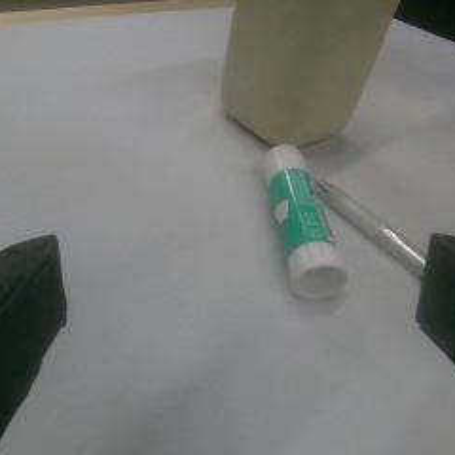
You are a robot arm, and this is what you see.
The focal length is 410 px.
### The glue stick at (317, 272) — how wide is it in reality?
(A) 2 cm
(B) 1 cm
(A) 2 cm

### Along the viewing direction, how far away is the glue stick at (317, 272)?
(A) 32 cm
(B) 18 cm
(B) 18 cm

